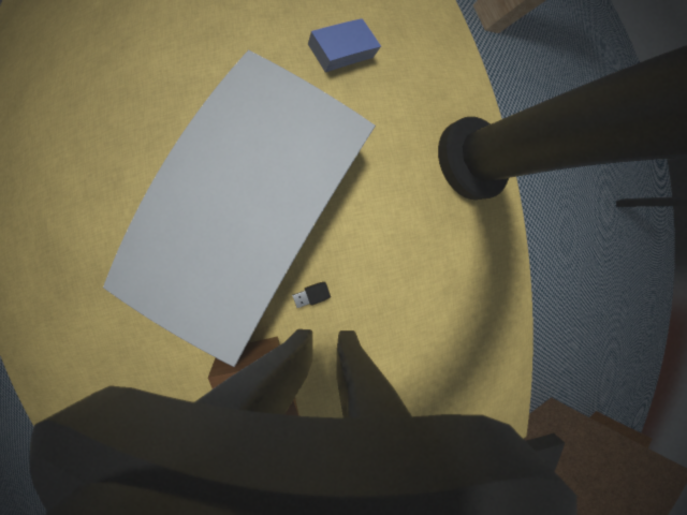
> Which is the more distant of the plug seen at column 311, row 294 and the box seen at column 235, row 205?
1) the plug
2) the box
1)
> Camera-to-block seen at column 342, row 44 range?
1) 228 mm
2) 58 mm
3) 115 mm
1)
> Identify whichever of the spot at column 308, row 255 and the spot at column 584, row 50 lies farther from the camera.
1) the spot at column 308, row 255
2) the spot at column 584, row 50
2)
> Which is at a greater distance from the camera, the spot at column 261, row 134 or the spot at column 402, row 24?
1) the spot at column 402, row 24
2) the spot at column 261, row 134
1)
